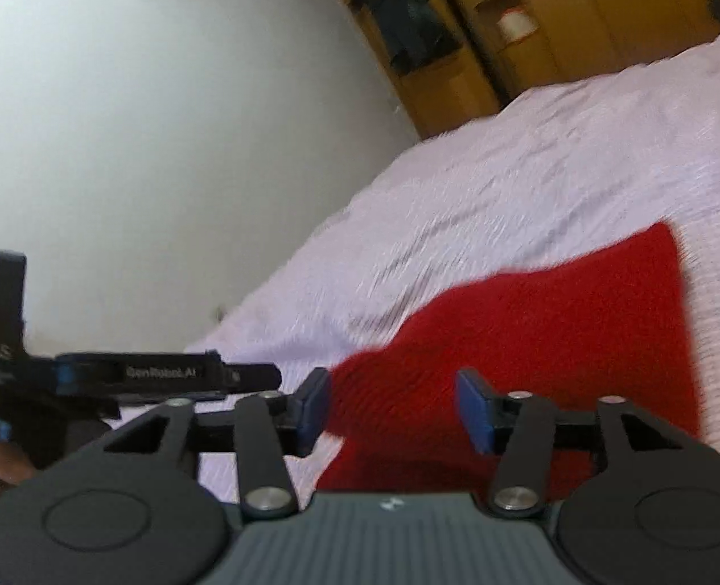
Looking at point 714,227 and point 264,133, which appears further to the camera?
point 264,133

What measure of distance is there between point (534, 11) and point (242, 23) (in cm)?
196.0

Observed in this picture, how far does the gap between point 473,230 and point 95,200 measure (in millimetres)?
1861

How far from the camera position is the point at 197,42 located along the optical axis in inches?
85.39

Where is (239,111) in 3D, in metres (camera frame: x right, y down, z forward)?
(-0.763, -1.105, 2.397)

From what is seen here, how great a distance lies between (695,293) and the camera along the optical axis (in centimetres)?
23.1

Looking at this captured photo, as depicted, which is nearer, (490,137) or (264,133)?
(490,137)

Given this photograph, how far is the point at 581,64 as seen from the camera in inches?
85.51

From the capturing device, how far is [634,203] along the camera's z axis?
14.58 inches

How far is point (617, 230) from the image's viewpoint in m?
0.355

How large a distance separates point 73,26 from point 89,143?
74.2 cm

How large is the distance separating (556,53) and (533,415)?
2929mm

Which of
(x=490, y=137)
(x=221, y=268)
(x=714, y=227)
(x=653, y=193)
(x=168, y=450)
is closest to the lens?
(x=168, y=450)

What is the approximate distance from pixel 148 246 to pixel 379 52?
277.5 cm

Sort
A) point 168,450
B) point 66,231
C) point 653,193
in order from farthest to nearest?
1. point 66,231
2. point 653,193
3. point 168,450

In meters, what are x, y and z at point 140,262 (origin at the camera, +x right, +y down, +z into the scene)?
(-1.067, -0.140, 1.867)

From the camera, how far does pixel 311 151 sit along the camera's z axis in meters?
2.809

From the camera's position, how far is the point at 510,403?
98 millimetres

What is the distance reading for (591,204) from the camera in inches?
16.64

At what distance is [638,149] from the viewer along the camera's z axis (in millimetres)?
468

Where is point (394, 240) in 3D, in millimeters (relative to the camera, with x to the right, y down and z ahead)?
(54, -82, 671)

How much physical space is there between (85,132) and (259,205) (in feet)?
3.669
